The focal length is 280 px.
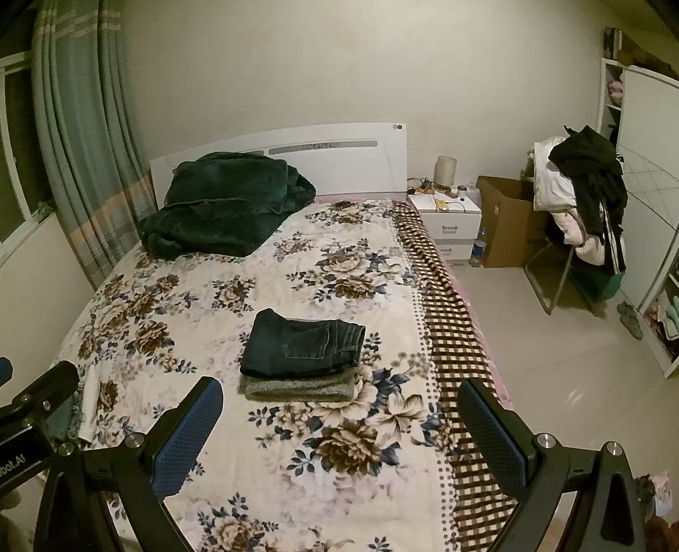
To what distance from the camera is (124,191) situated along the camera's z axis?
119.9 cm

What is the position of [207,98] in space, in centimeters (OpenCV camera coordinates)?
(-73.9, -101.1, 124.5)

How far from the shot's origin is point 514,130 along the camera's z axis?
4.396ft

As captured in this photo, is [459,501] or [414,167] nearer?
[459,501]

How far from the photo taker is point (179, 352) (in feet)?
2.13

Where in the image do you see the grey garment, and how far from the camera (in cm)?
(300, 388), 55.9 cm

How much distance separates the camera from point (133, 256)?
107.3cm

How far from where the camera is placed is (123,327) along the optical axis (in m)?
0.72

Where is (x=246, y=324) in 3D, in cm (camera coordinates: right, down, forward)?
(-24.9, 12.8, 72.7)

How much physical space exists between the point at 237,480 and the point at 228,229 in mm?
878

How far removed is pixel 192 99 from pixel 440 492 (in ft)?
6.34

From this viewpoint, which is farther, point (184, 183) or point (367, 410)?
point (184, 183)

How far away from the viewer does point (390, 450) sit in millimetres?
447

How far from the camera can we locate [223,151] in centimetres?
136.9

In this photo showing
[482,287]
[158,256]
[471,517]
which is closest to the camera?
[471,517]

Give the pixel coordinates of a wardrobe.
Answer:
(659, 192)

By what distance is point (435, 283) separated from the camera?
2.708 feet

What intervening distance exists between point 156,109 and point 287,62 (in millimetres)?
821

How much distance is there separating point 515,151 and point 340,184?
44.98 inches
